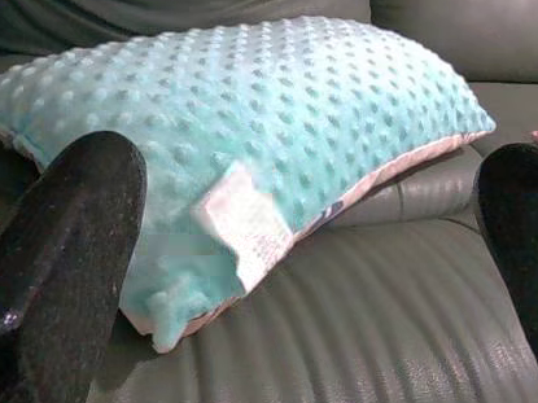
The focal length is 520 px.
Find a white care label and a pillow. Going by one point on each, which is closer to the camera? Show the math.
White care label: at (241, 215), depth ≈ 27.5 cm
Pillow: at (265, 125), depth ≈ 33.1 cm
Compare the depths: 27.5 < 33.1
Answer: white care label
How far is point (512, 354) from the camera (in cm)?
33.4
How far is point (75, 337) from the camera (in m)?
0.069
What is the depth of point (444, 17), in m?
0.829
